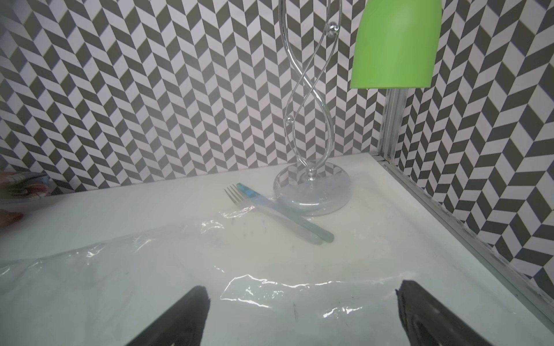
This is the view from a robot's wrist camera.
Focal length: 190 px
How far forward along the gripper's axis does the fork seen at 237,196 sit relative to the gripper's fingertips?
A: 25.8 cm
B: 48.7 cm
A
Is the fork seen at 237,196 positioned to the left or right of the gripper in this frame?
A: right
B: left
B
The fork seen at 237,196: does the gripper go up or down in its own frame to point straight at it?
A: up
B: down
B
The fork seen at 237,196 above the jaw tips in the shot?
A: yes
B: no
A
